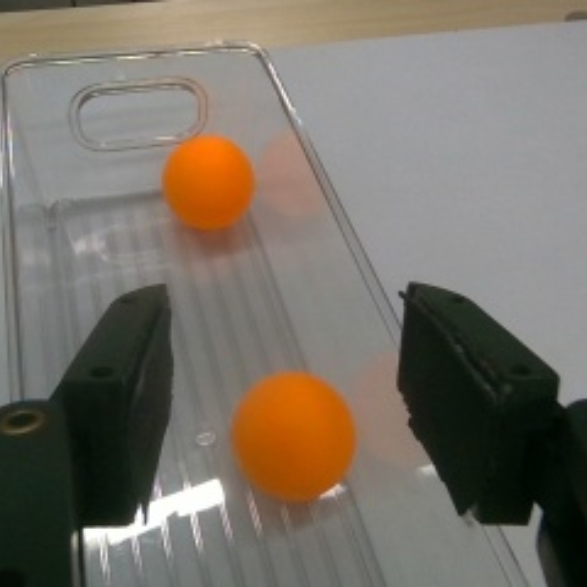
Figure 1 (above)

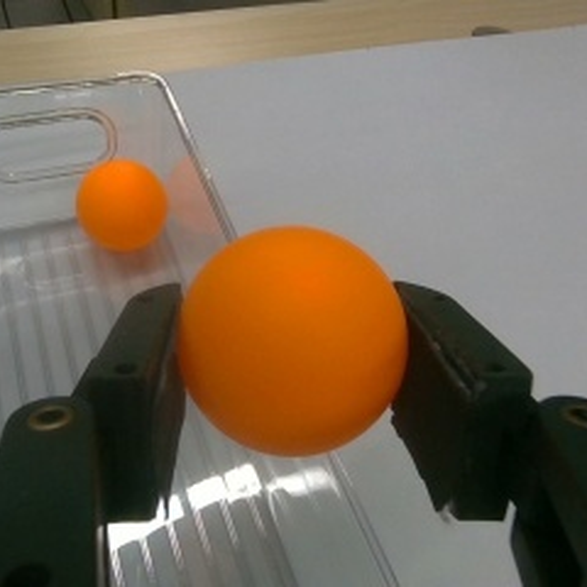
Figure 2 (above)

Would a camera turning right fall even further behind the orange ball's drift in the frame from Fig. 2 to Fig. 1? no
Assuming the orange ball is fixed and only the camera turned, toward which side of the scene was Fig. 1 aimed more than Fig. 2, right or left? left
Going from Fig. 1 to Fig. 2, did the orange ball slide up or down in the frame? up
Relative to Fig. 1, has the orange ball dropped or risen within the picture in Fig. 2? risen
